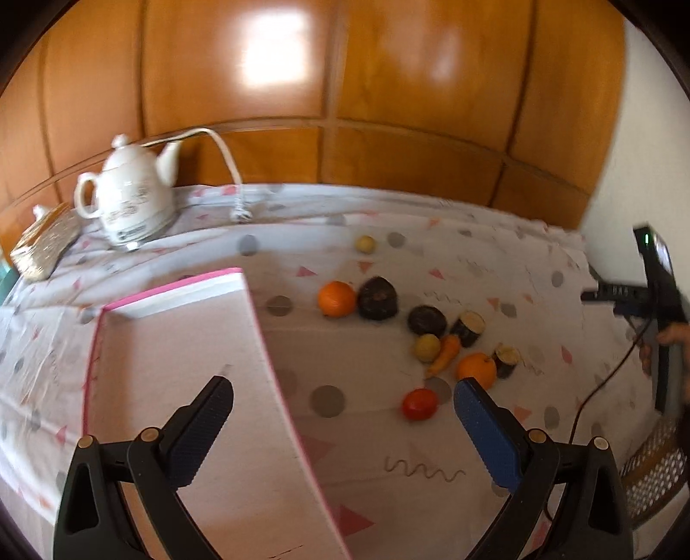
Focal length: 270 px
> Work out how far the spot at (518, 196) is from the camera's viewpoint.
50.1cm
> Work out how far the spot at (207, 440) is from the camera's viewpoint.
7.7cm
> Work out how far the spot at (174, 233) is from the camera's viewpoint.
38.1cm
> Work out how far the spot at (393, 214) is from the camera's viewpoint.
40.3cm
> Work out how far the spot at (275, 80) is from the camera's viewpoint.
33.0cm
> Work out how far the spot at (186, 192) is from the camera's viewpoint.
43.4cm
